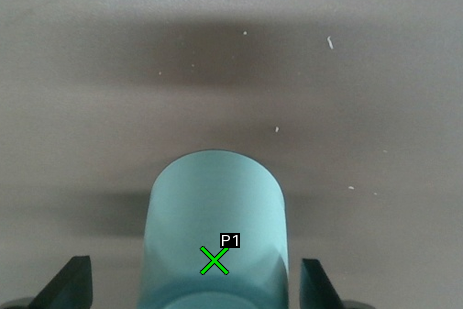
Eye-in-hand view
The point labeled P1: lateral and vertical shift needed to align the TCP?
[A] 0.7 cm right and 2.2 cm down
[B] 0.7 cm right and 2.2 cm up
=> B
